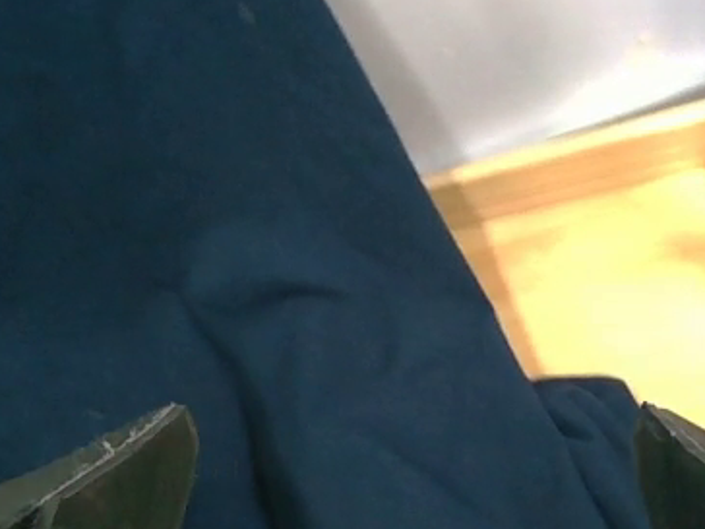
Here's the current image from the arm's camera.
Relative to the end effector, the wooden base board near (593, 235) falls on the right.
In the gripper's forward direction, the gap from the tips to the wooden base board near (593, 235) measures 310 millimeters.
